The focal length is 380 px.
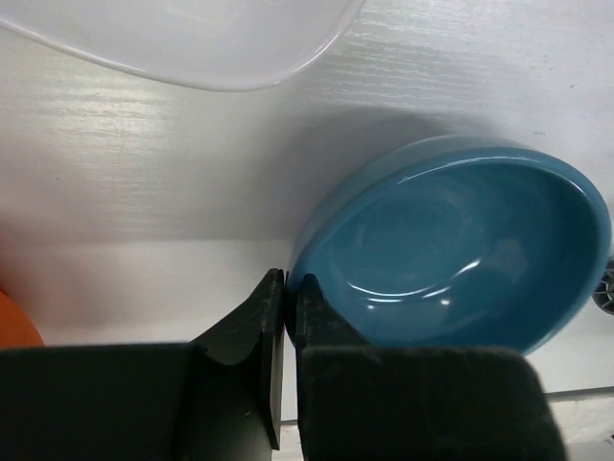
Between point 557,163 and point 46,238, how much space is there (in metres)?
0.18

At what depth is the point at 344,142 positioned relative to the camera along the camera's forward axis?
0.15 m

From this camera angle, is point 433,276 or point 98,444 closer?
point 98,444

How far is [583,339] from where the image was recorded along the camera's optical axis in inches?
10.75

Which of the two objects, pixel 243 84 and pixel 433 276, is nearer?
pixel 243 84

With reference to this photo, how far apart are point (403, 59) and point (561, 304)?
11.4cm

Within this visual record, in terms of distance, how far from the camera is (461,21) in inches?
5.03

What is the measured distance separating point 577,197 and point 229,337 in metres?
0.12

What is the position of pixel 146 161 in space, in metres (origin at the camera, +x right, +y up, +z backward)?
(-0.060, 0.027, -0.137)

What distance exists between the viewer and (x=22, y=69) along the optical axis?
11.3 centimetres

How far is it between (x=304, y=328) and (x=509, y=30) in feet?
0.42

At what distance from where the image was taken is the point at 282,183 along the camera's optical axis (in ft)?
0.50

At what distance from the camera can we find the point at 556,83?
0.15 meters

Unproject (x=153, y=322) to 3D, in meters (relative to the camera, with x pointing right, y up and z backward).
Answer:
(-0.077, -0.042, -0.184)

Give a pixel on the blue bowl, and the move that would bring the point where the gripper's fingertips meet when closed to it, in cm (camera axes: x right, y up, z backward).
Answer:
(460, 250), offset (7.5, 1.0, -2.2)

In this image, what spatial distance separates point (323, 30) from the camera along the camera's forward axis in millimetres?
81

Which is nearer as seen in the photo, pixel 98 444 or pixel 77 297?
pixel 98 444

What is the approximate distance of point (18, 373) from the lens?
3.3cm
